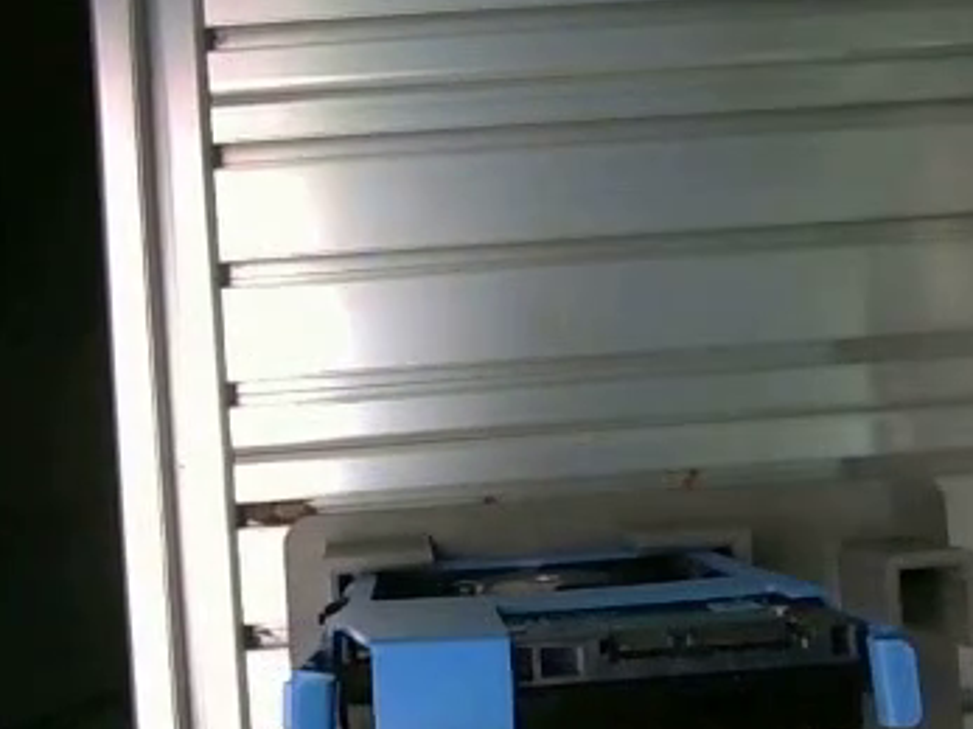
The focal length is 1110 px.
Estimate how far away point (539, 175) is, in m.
0.372
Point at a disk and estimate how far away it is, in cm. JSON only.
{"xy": [609, 668], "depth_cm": 21.1}
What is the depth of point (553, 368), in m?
0.369
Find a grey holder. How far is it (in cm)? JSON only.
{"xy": [918, 595], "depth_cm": 34.5}
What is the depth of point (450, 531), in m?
0.359
